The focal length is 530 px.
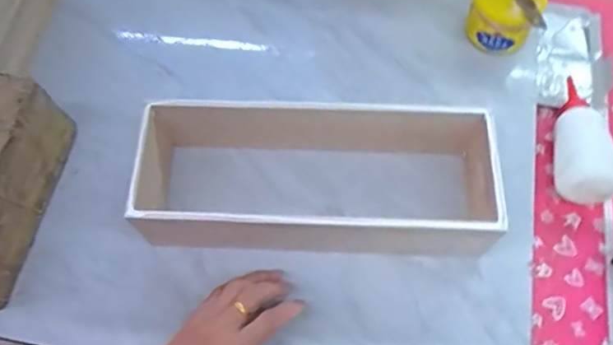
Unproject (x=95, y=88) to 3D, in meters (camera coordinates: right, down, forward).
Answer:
(-0.261, -0.104, 0.653)

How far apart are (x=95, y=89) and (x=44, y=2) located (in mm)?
111

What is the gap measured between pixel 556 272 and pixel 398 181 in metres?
0.19

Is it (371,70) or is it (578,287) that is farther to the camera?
(371,70)

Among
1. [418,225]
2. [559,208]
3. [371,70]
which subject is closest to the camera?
[418,225]

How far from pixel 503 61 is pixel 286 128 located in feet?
0.96

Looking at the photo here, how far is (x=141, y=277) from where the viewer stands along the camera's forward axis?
542 millimetres

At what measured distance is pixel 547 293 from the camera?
53.0 cm

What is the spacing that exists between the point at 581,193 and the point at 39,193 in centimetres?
56.8

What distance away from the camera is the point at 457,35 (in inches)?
25.63

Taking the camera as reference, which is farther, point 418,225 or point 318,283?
point 318,283

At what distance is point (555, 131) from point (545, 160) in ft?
0.12

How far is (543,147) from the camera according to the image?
0.60 m

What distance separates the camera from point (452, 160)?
57.8 centimetres

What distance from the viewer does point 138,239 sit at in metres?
0.56

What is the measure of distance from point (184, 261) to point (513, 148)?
1.274 ft

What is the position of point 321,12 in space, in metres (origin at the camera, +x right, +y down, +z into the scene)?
(0.019, -0.201, 0.664)

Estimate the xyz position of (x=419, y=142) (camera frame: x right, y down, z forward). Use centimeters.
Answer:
(11.9, -3.2, 55.5)

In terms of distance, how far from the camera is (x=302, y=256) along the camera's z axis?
540mm

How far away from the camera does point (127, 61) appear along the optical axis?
677mm

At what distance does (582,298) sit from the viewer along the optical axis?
1.732 feet

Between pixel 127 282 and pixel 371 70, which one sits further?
pixel 371 70

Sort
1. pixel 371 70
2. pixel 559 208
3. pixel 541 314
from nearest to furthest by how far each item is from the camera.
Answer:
pixel 541 314
pixel 559 208
pixel 371 70
